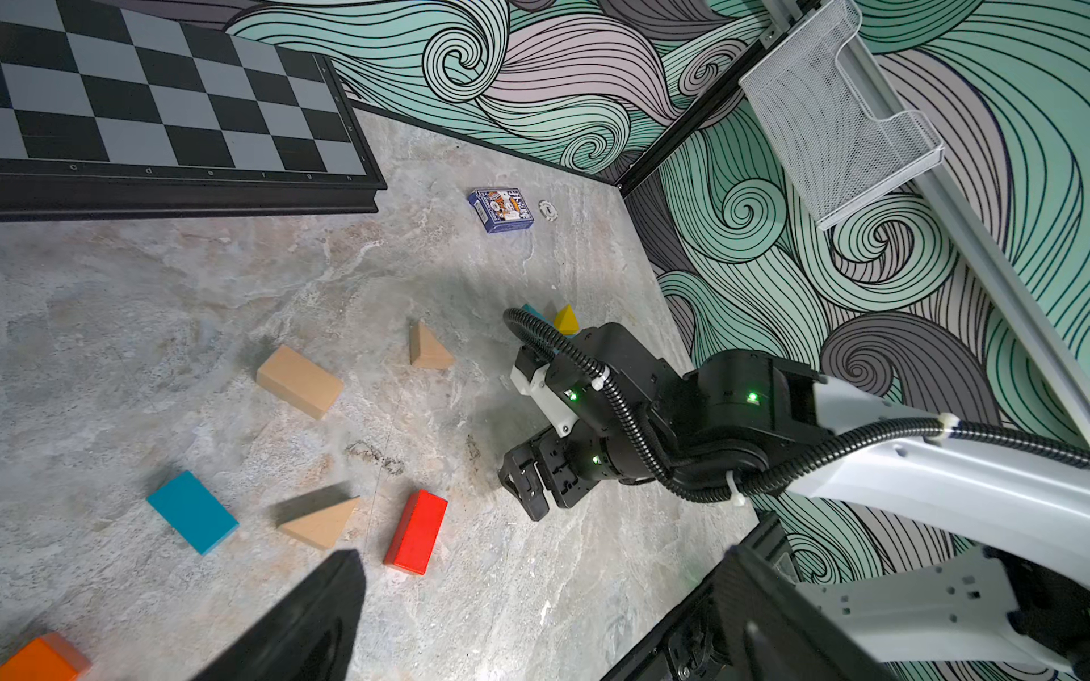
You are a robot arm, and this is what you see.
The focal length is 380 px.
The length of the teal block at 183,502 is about 5.1 cm.
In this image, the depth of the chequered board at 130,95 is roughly 31.6 cm.
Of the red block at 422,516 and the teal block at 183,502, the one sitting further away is the red block.
